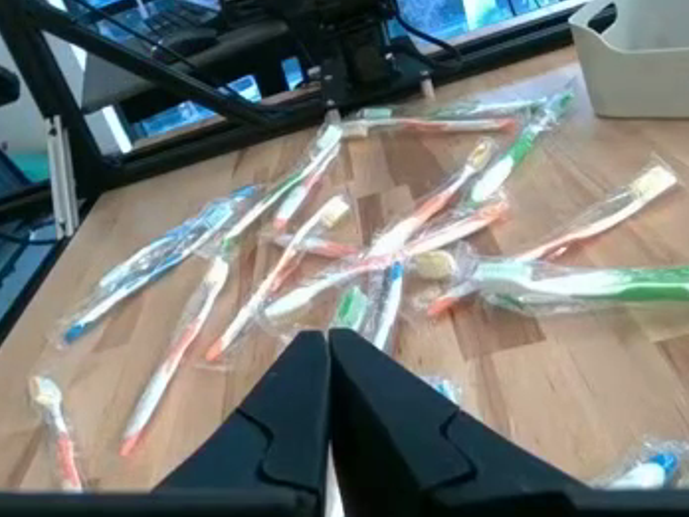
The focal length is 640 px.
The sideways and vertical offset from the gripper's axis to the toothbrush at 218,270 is 0.055 m left and 0.145 m down.
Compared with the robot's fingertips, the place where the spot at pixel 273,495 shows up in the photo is lower.
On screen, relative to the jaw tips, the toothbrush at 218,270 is higher.
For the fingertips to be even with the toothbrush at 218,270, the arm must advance 0.369 m.
